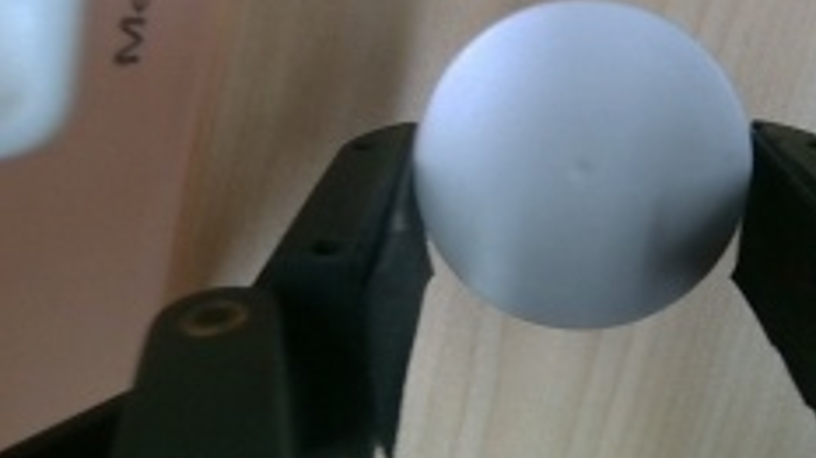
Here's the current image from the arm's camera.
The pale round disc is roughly 4 cm across.
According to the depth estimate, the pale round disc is 9 cm from the camera.
